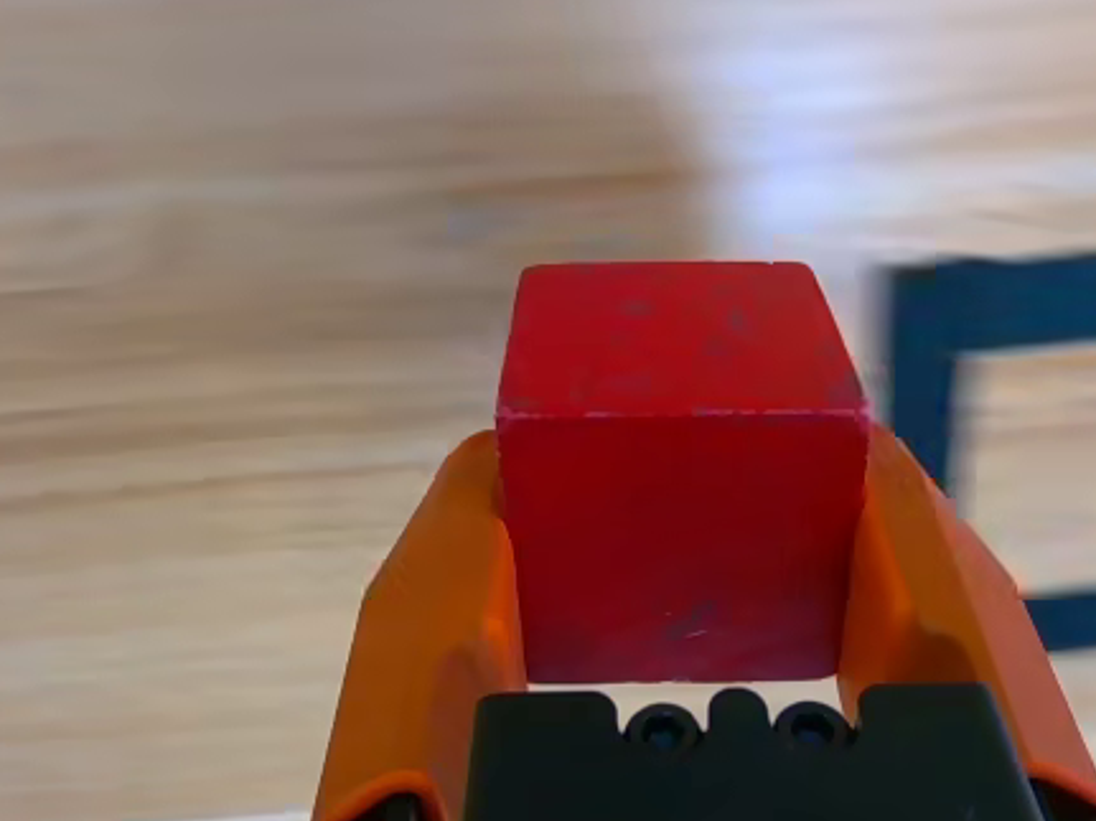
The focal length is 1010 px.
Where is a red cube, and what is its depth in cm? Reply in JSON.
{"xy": [680, 402], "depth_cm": 11.0}
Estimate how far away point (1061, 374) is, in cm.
20.4
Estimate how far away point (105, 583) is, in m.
0.21
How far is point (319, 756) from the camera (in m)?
0.24
